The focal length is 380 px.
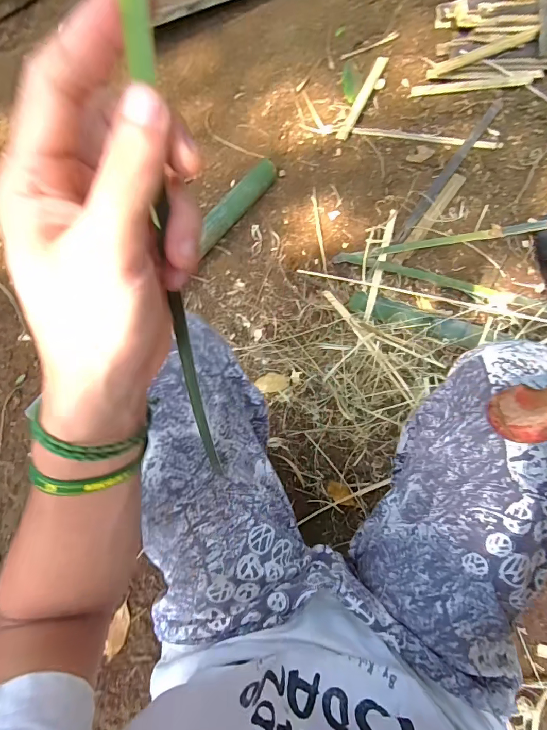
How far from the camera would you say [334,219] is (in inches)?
35.18

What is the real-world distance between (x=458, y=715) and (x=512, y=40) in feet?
4.139

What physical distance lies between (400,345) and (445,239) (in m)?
0.290

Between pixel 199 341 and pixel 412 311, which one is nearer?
pixel 199 341

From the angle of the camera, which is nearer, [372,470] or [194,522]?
[194,522]

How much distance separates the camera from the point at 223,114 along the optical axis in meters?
1.001

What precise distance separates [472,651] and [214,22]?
5.002 ft

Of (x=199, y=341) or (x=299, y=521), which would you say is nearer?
(x=199, y=341)

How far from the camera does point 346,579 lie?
1.396ft

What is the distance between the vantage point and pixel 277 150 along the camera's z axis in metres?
0.946

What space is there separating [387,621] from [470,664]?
82mm

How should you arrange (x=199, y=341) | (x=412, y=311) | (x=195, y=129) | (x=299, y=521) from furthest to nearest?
(x=195, y=129), (x=412, y=311), (x=299, y=521), (x=199, y=341)

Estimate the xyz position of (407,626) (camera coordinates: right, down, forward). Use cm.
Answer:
(13.9, 27.2, 39.7)

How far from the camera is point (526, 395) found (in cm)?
27.1

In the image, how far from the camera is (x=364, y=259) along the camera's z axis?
832 mm

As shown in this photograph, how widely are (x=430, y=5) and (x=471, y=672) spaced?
4.302 feet

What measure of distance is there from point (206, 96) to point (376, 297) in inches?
28.65

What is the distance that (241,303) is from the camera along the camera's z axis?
85.0 cm

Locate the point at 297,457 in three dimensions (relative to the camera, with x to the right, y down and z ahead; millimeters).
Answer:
(47, 179, 742)

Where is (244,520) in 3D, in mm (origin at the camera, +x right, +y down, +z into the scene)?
(-30, 162, 397)

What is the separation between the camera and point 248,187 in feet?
2.805

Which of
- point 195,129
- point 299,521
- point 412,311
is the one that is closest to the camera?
point 299,521

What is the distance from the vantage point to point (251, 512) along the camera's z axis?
41.1cm
